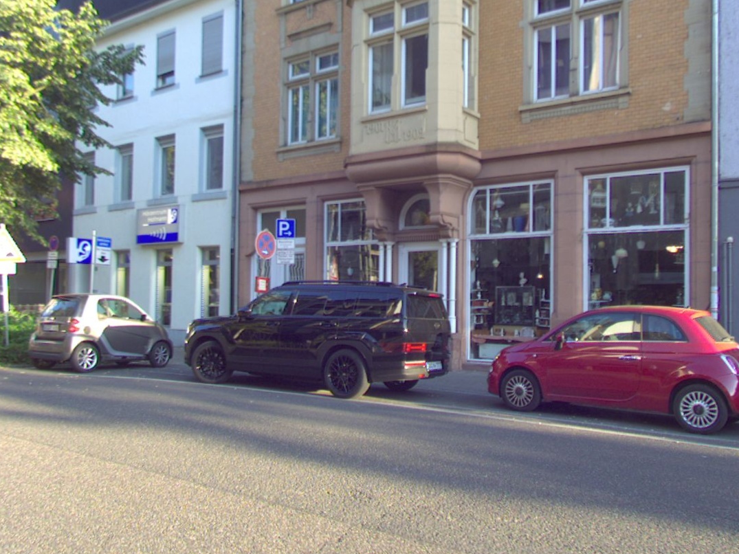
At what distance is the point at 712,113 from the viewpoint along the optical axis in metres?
12.0

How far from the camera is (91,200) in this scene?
23825 mm

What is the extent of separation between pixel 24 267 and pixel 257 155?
643cm

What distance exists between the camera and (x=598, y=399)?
888cm

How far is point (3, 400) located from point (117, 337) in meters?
4.84

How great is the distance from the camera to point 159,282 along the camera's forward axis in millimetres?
21464

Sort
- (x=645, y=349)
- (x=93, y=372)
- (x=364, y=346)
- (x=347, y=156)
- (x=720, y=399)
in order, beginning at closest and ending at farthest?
(x=720, y=399), (x=645, y=349), (x=364, y=346), (x=93, y=372), (x=347, y=156)

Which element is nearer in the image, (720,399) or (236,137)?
(720,399)

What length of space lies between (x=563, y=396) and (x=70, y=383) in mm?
8029

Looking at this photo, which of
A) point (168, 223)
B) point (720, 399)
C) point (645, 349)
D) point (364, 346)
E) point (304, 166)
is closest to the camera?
point (720, 399)

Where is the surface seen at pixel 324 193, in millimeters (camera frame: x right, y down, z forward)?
(-1122, -2032, 17102)

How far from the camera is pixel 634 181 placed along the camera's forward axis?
1590cm

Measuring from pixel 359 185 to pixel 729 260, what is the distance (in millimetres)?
7357

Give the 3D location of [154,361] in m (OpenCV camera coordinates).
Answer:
(-4.61, 1.74, 14.58)

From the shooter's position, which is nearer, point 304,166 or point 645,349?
point 645,349

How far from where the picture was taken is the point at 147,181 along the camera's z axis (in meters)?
21.5

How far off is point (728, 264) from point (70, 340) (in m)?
12.0

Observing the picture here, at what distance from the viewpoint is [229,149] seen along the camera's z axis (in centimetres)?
1929

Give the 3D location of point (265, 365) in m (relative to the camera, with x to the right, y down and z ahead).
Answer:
(-1.69, 1.39, 11.05)

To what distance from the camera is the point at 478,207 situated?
15534mm

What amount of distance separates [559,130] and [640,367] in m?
6.36

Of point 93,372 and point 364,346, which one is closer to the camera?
point 364,346

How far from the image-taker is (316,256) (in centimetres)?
1721
